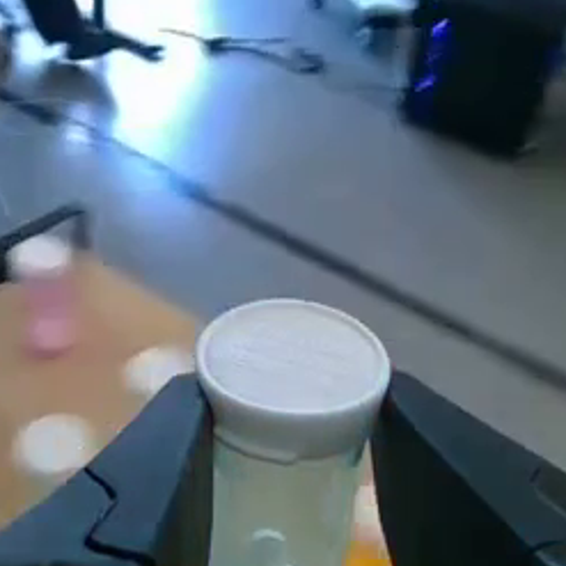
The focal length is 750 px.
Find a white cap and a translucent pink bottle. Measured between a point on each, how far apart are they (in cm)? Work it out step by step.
White cap: at (292, 358), depth: about 10.1 cm
Translucent pink bottle: at (42, 253), depth: about 36.3 cm
Gap across the image: about 10.2 cm
Depth gap = 36.3 - 10.1 = 26.2 cm
Total distance = sqrt(gap across the image^2 + depth gap^2) = sqrt(10.2^2 + 26.2^2) = 28.1 cm
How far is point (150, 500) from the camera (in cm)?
6.8
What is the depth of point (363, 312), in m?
1.99
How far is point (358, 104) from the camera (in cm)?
295.4
